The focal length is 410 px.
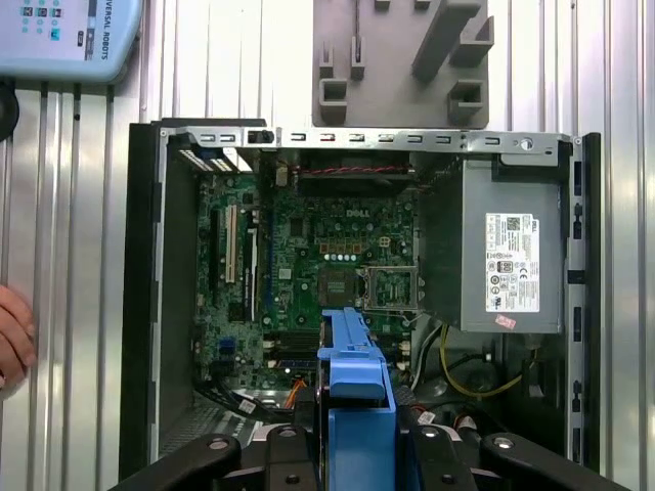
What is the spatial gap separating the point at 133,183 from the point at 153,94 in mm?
236

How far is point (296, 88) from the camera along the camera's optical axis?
48.6cm

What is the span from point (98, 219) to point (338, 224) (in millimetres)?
285

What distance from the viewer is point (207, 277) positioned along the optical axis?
1.500 feet

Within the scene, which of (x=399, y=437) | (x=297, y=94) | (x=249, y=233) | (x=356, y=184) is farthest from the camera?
(x=297, y=94)

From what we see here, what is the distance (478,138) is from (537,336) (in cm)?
19.1

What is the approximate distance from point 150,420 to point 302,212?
0.255 metres

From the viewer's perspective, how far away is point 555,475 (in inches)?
3.77

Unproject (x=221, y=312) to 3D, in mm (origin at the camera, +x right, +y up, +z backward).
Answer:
(-116, -70, -456)

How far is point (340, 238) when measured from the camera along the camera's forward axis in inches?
18.07

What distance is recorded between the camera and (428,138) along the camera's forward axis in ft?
1.008

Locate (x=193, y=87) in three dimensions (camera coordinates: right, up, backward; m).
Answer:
(-0.158, 0.196, -0.486)

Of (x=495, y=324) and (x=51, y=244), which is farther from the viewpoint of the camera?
(x=51, y=244)

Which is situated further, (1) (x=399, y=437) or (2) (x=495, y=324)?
(2) (x=495, y=324)

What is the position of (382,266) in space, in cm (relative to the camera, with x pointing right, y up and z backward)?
(6.4, -1.8, -45.8)

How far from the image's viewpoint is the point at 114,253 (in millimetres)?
479

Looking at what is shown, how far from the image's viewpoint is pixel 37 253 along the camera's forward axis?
47.9cm

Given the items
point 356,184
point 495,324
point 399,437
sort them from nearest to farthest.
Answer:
point 399,437, point 495,324, point 356,184

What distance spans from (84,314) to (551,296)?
1.609ft

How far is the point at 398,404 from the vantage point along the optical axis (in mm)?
144

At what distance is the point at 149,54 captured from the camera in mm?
487

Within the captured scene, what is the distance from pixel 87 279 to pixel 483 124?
50.4 centimetres

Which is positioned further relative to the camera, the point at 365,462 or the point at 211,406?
the point at 211,406
